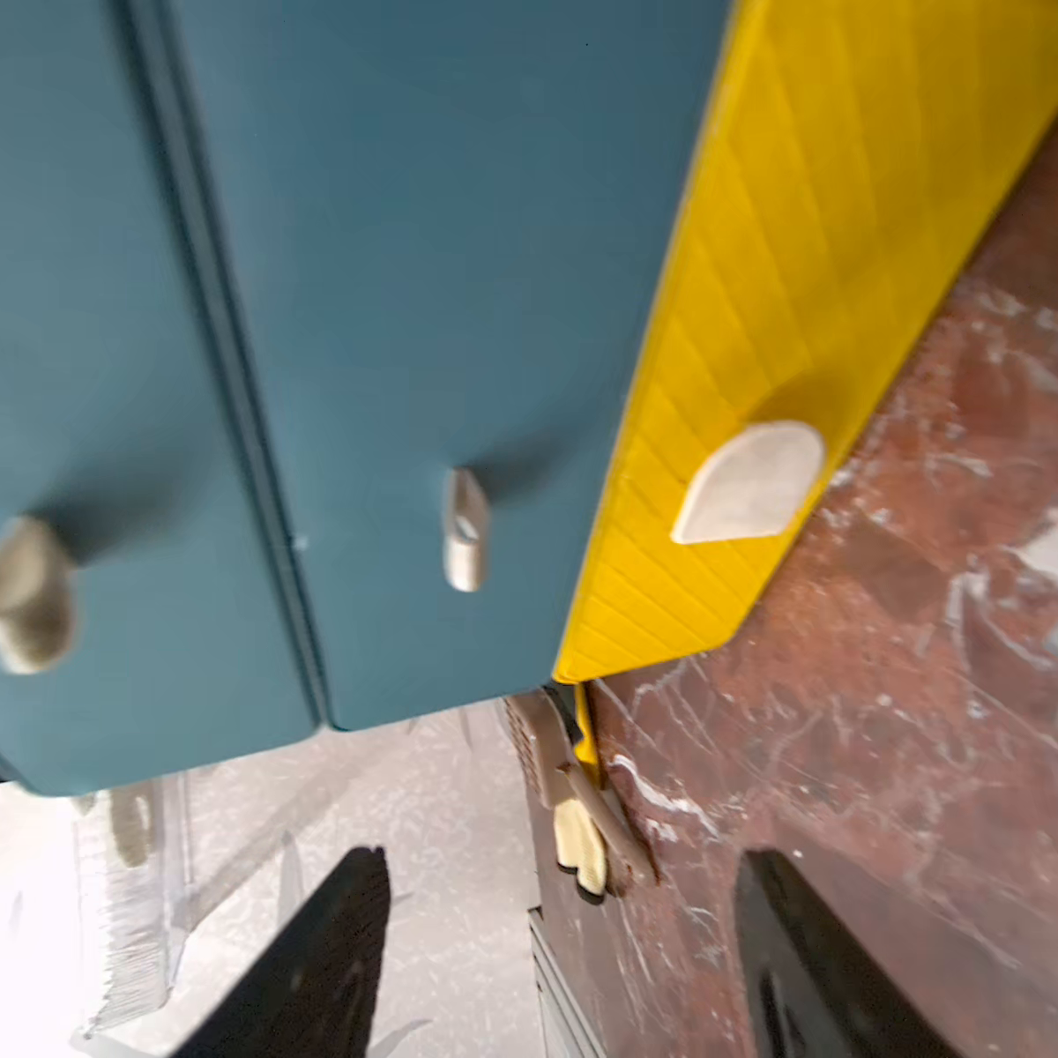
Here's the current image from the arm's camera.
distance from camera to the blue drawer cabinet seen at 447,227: 9.3 centimetres.
